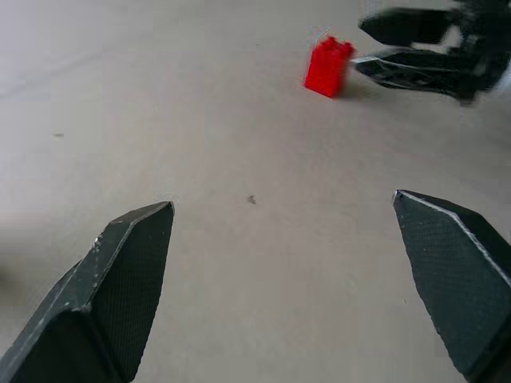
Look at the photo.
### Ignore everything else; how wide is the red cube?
~3.4 centimetres

